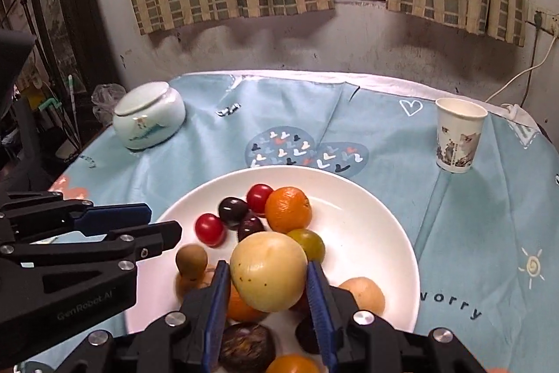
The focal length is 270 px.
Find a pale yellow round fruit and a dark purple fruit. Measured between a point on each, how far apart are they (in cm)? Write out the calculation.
Pale yellow round fruit: pixel (268, 264), depth ≈ 10.8 cm
Dark purple fruit: pixel (234, 209), depth ≈ 25.8 cm
Offset across the image ≈ 3.9 cm
Depth offset = 25.8 - 10.8 = 15.0 cm
Total distance = √(offset across the image² + depth offset²) = √(3.9² + 15.0²) = 15.5 cm
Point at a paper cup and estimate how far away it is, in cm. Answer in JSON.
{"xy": [460, 118], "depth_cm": 23.9}
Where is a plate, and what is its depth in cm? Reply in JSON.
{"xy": [365, 241], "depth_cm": 23.9}
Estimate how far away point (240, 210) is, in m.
0.259
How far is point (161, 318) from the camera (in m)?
0.073
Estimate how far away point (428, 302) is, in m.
0.194
